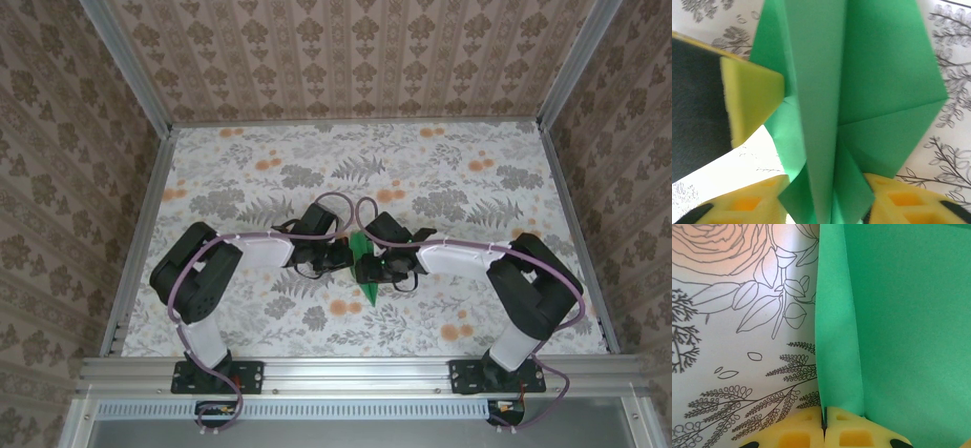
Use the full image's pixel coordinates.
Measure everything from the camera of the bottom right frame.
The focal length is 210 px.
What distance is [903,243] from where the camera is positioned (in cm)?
6.7

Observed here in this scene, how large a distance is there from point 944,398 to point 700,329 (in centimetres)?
8.6

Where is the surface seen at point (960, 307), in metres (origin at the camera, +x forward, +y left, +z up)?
(0.064, -0.042, 0.009)

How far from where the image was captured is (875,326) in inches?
3.27

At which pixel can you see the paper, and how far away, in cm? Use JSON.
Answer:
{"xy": [904, 318], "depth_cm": 7.5}

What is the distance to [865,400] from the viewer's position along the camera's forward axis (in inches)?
3.94

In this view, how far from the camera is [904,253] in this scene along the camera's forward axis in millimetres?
68

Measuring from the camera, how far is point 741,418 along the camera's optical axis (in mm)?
74

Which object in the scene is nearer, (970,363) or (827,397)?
(970,363)

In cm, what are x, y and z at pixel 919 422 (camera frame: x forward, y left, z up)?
(8.6, -4.1, -3.6)

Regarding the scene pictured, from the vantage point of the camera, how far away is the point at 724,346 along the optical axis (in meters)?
0.065

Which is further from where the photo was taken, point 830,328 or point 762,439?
point 830,328

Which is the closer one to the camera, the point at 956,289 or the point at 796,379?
the point at 956,289

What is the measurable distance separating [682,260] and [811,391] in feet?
0.215

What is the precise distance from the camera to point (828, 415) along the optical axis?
0.260ft

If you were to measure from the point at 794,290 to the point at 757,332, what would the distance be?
2.0 centimetres

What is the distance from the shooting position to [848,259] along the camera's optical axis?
8.1cm

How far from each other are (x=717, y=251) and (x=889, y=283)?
0.056 meters
